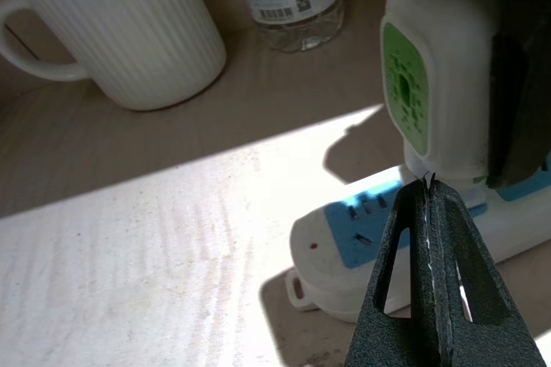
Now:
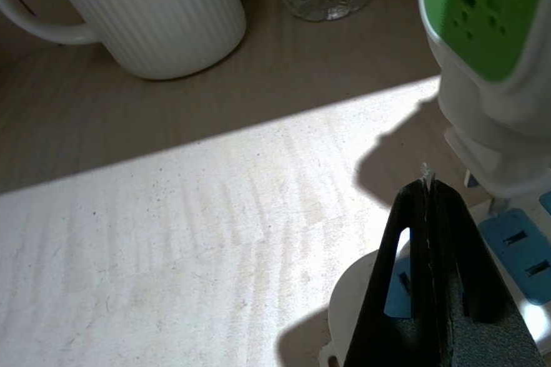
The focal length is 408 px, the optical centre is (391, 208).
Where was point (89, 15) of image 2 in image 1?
[78, 55]
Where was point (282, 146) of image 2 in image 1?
[251, 169]
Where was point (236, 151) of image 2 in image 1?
[209, 175]
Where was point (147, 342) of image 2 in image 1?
[118, 351]
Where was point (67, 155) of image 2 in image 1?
[58, 182]
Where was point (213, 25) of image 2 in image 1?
[193, 59]
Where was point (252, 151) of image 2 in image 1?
[224, 174]
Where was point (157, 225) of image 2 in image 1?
[134, 243]
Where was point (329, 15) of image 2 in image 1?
[303, 46]
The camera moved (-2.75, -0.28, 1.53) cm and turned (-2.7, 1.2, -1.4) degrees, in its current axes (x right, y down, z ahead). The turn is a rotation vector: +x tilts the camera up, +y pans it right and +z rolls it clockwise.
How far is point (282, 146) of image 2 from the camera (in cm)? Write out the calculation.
In image 1: (251, 169)
Lens distortion: small
Corrected for the turn = (251, 169) rotated by (2.7, -1.2, 1.4) degrees = (242, 146)
Shift in x = 242 - 282 = -40 px
Pixels from centre = 242 - 391 = -149 px
Depth = (focal length * move right - pixels from centre * move ahead) / shift = (408 * (-2.75) - (-149) * 1.53) / (-40) = (-1122 - (-227.97)) / (-40) = -894.03 / (-40) = 22.4 cm
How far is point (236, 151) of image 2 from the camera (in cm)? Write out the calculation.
In image 1: (209, 175)
Lens distortion: small
Corrected for the turn = (209, 175) rotated by (2.7, -1.2, 1.4) degrees = (199, 151)
Shift in x = 199 - 236 = -37 px
Pixels from centre = 199 - 391 = -192 px
Depth = (focal length * move right - pixels from centre * move ahead) / shift = (408 * (-2.75) - (-192) * 1.53) / (-37) = (-1122 - (-293.76)) / (-37) = -828.24 / (-37) = 22.4 cm
